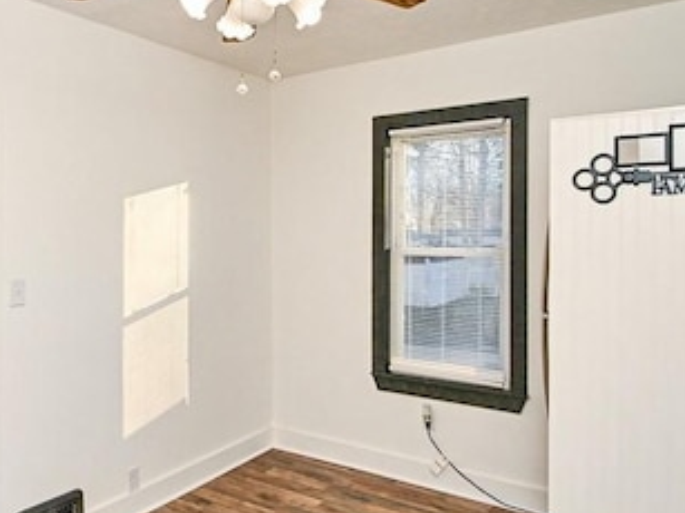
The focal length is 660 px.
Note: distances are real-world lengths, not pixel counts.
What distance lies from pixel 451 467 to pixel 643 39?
8.23 feet

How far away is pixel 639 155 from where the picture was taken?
8.69 feet

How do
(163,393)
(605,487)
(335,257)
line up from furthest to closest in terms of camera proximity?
(335,257)
(163,393)
(605,487)

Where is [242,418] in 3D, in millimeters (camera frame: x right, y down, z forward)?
(-680, 1060, 4381)

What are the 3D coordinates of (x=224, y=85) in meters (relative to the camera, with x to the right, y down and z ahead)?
(-0.76, -1.09, 4.10)

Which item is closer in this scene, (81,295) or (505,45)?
(81,295)

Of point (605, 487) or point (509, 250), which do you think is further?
point (509, 250)

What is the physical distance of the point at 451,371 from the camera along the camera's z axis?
4.11 m

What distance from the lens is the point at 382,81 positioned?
4.16 meters

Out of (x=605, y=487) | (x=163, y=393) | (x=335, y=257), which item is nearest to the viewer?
(x=605, y=487)

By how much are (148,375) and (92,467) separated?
0.56m

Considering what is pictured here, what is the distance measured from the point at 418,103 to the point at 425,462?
84.6 inches

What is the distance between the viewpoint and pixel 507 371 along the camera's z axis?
3.92 m

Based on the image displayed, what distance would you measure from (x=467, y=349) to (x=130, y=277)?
2.00 m

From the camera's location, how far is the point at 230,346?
14.0 ft

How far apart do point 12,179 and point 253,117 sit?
195 cm

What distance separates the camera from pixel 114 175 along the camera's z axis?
10.8 ft

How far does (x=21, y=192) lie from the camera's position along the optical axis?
2.79m

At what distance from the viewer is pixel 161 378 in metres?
3.68

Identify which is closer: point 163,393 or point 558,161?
point 558,161

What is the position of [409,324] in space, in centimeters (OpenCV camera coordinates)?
(39, 41, 427)

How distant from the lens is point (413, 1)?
2.13 meters

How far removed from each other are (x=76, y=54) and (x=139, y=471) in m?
2.21
